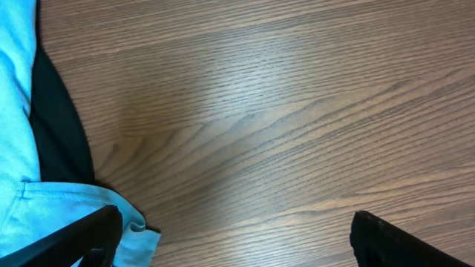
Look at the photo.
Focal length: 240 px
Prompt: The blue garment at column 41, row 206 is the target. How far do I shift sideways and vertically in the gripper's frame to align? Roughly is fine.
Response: 7 inches left, 3 inches down

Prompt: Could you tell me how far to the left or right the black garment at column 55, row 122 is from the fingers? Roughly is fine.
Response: 7 inches left

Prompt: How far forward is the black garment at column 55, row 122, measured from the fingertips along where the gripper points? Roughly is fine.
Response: Approx. 6 inches

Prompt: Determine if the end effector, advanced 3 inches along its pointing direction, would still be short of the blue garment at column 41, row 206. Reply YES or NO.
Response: YES

